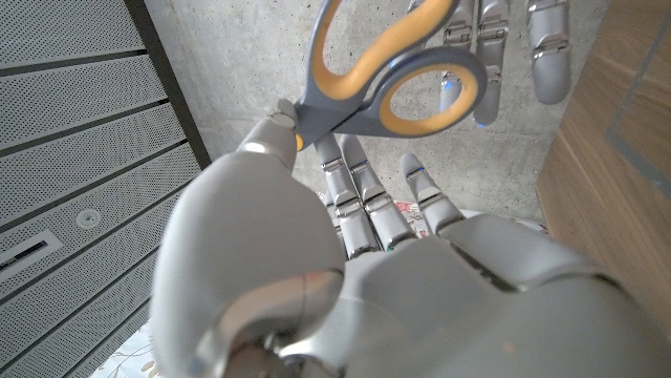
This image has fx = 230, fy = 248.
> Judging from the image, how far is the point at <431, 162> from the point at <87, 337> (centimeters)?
157.9 centimeters.
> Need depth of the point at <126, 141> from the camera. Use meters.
1.071 meters.
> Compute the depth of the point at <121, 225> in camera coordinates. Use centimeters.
108.8 centimeters.
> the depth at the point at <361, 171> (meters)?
0.144 meters.
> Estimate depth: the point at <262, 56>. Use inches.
37.1 inches.
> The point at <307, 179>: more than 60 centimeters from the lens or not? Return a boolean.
True
